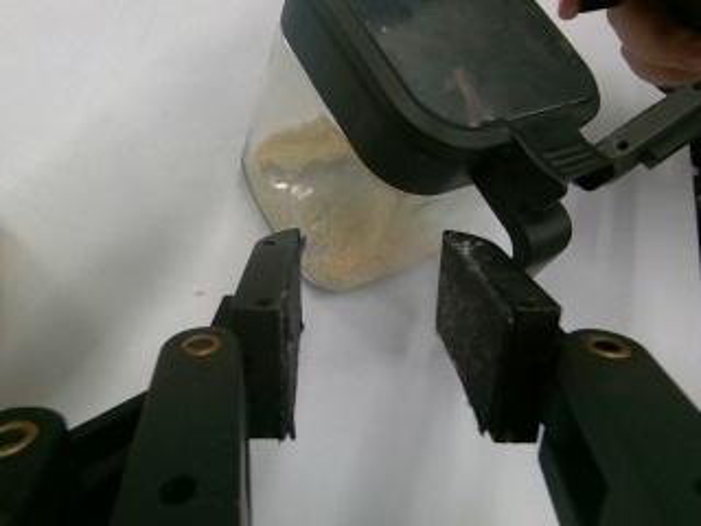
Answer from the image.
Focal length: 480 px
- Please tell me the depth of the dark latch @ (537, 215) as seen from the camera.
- The camera is 108 mm from the dark latch @ (537, 215).
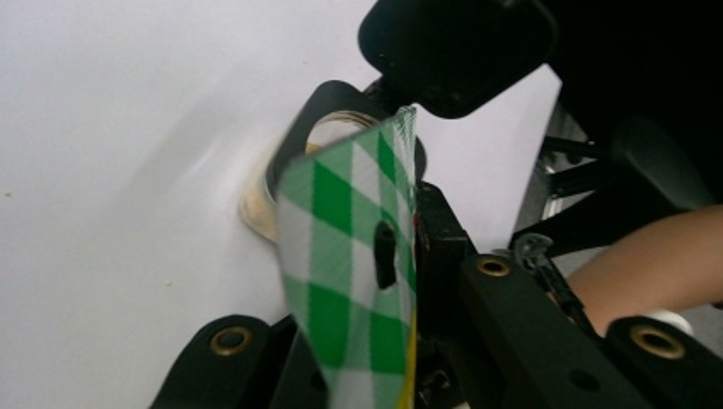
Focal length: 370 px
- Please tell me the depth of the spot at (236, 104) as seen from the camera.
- The camera is 246 mm from the spot at (236, 104).
